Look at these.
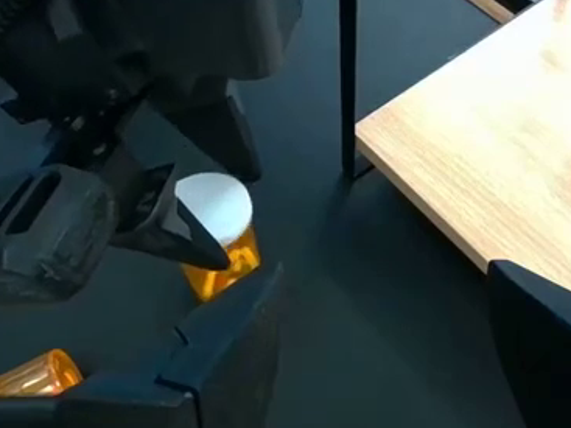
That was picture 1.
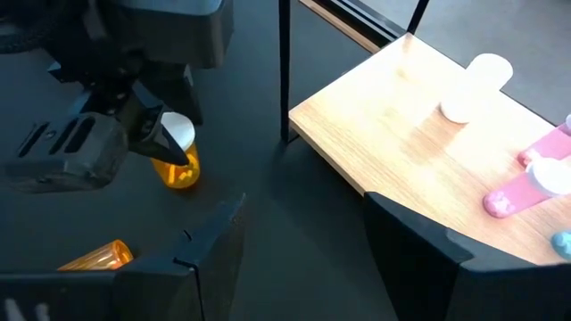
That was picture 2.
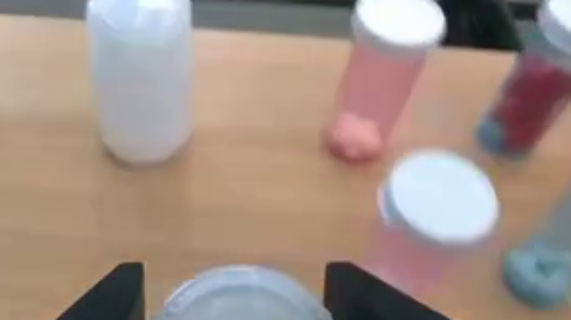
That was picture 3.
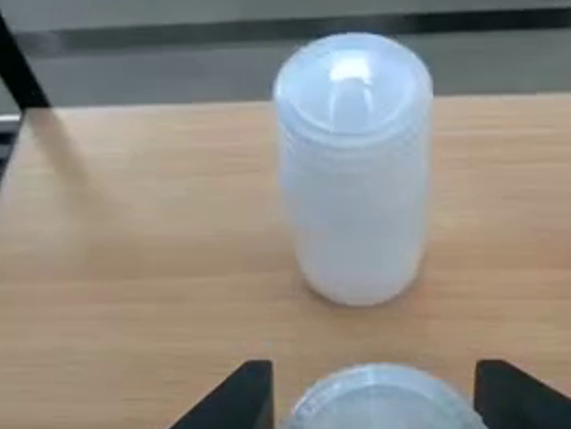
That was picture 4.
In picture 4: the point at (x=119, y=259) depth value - 7.8 inches
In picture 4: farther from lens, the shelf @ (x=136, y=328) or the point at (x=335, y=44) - the shelf @ (x=136, y=328)
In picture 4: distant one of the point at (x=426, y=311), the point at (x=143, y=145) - the point at (x=143, y=145)
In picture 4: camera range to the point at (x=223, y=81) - 61.2 inches
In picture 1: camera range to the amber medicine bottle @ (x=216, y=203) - 9.8 inches
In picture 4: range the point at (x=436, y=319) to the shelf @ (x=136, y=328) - 3.0 inches
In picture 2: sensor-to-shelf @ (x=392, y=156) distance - 10.6 inches
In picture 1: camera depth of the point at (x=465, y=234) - 9.9 inches
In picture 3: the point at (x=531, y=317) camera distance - 8.3 inches
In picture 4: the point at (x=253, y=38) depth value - 64.1 inches
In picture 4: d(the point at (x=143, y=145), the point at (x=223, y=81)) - 53.5 inches
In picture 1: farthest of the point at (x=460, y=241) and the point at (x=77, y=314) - the point at (x=77, y=314)
